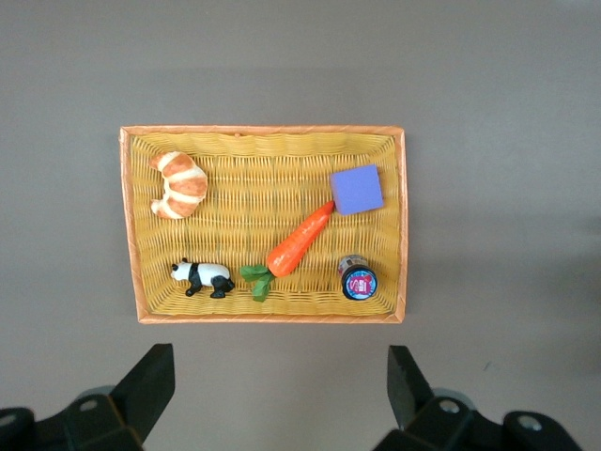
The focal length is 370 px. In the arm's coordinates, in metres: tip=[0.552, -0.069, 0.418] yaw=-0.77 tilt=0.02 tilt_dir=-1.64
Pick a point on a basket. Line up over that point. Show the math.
Basket: at (268, 173)
Going straight down, the gripper lands at: (294, 245)
Offset right in the picture ≈ -0.039 m
Offset up in the picture ≈ 0.110 m
Picture right, in the arm's axes = (cos(yaw), sin(yaw)) = (cos(-0.77), sin(-0.77)) = (0.718, -0.696)
Picture up, in the arm's axes = (-sin(yaw), cos(yaw)) = (0.696, 0.718)
Move = offset right * picture right + offset up * picture up = -0.039 * (0.718, -0.696) + 0.110 * (0.696, 0.718) = (0.049, 0.106) m
Goal = tip + move = (0.552, -0.069) + (0.049, 0.106) = (0.601, 0.037) m
Distance to move = sqrt(0.049^2 + 0.106^2) = 0.117 m
Already lined up (within 0.02 m)? 0.117 >= 0.02, so no
